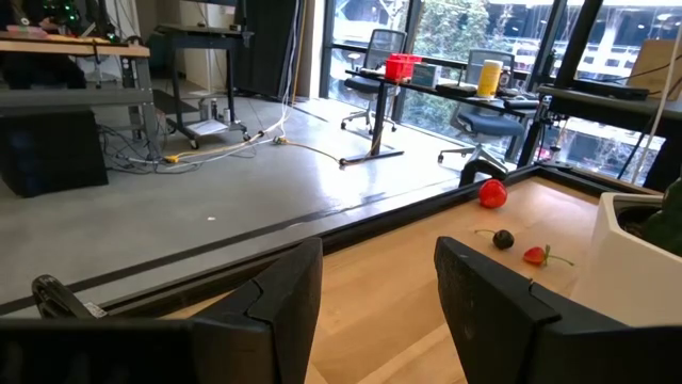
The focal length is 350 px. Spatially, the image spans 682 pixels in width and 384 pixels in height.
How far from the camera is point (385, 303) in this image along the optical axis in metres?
0.336

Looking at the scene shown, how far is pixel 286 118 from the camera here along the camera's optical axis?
3558 millimetres

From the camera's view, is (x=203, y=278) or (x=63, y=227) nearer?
(x=203, y=278)

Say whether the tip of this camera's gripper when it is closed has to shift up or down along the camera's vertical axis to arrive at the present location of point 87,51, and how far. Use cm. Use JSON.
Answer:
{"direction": "up", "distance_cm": 62.9}

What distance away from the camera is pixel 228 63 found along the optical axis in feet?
8.756

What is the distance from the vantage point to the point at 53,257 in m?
1.423

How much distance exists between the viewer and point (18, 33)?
1494mm

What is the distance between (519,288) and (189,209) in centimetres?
197.8

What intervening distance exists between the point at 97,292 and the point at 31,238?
57.7 cm

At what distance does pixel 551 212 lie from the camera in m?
0.559

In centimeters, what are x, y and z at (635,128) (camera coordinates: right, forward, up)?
(68.2, 80.0, 15.7)

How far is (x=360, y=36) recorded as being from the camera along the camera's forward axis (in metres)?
3.769

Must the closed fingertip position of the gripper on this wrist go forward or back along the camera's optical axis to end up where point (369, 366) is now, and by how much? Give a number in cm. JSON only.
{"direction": "forward", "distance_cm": 16.1}

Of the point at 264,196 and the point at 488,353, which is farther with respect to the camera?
the point at 264,196

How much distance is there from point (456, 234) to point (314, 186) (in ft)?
5.909

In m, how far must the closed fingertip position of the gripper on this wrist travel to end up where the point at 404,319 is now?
0.236

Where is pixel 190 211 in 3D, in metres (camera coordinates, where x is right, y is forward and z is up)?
(-0.818, 1.826, -0.086)

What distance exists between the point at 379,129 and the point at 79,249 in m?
2.076

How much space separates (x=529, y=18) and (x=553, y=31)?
0.747 feet

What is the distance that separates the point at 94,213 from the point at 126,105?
0.651 metres

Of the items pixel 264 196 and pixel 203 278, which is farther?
pixel 264 196

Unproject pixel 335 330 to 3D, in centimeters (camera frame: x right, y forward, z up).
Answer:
(-0.8, 30.0, -11.7)

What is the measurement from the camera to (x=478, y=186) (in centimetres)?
58.7

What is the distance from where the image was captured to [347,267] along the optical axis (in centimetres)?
38.1

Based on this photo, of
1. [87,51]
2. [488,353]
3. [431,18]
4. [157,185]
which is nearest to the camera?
[488,353]

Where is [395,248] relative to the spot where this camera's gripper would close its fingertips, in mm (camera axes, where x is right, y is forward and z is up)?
(53, 316, -46)

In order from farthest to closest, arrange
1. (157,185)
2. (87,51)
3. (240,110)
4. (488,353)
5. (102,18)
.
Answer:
(240,110), (157,185), (102,18), (87,51), (488,353)
